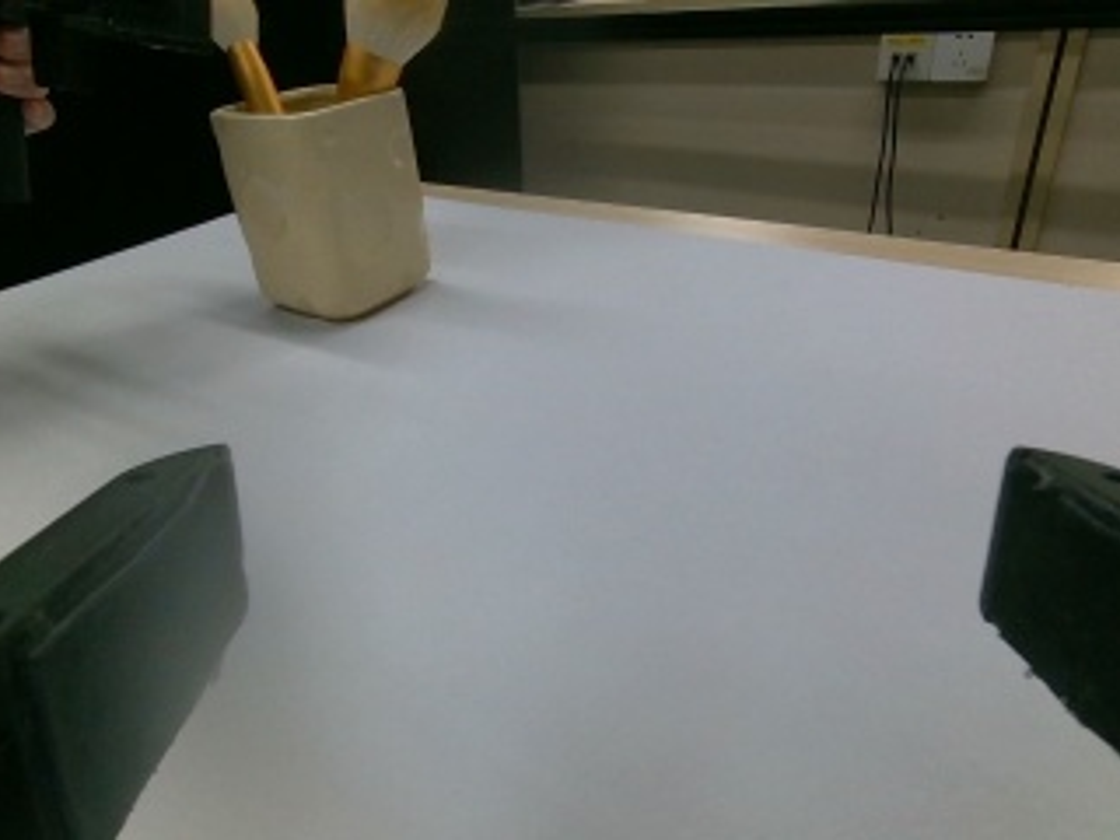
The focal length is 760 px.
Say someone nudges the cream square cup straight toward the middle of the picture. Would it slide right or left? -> Right
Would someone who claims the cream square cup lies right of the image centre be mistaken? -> Yes
